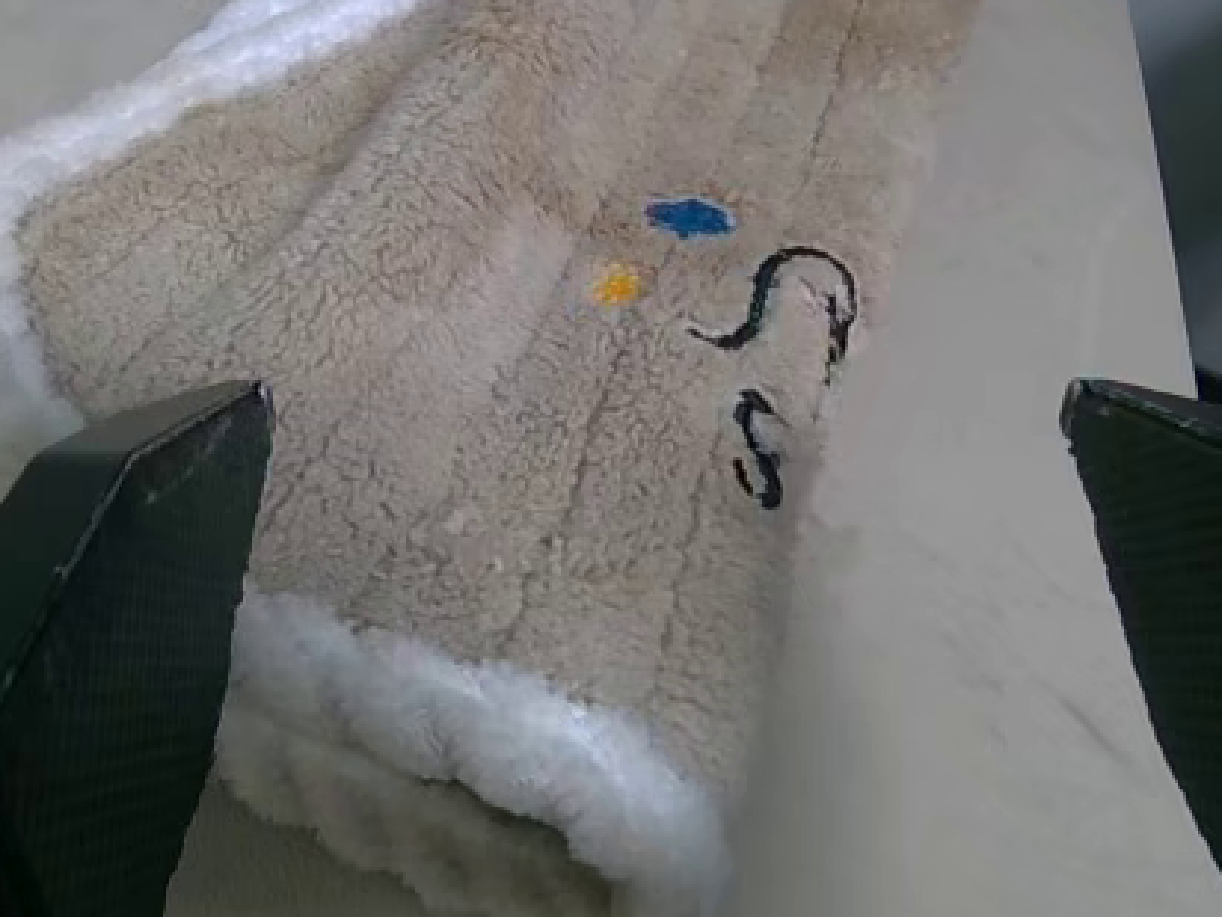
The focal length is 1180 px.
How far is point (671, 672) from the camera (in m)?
0.11
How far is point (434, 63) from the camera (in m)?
0.15
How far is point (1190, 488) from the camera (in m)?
0.08
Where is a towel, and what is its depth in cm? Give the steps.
Location: (535, 176)
Edge pixels: (21, 134), (841, 371)
Size in pixels = sqrt((841 - 21)^2 + (371 - 134)^2) = 854 px
Actual size: about 10.4 cm
Depth = focal length * actual size / size in pixels = 1180 * 10.4 / 854 = 14.4 cm
